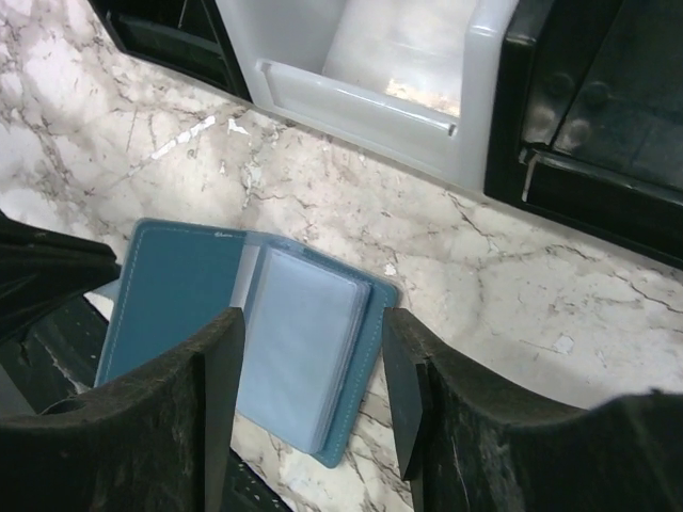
front-most of the surface at (34, 281), the surface at (660, 141) - The surface at (660, 141)
front-most of the surface at (644, 57), the surface at (141, 177) - The surface at (644, 57)
front-most of the surface at (333, 22), the surface at (645, 373) - The surface at (645, 373)
